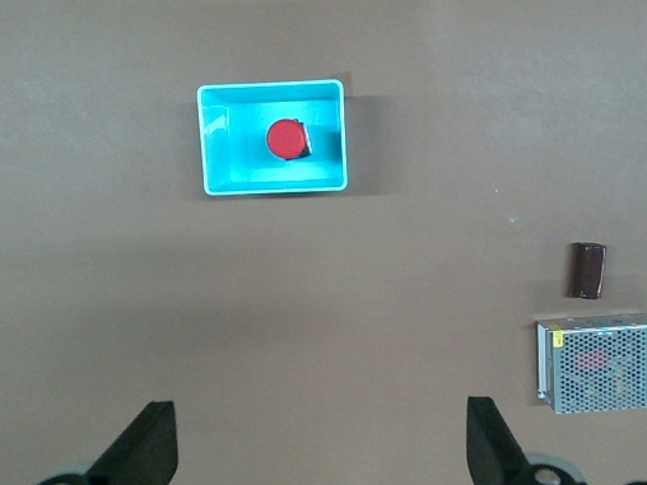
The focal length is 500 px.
### For the box seen at 231,157 to reach the location of the button seen at 285,139, what distances along the camera's left/right, up/down and forward/back are needed?
0.073 meters to the right; 0.007 meters up; 0.076 meters back.

### With the gripper camera view in mind, would the button seen at 285,139 be wider than 0.021 meters? True or false?
True.

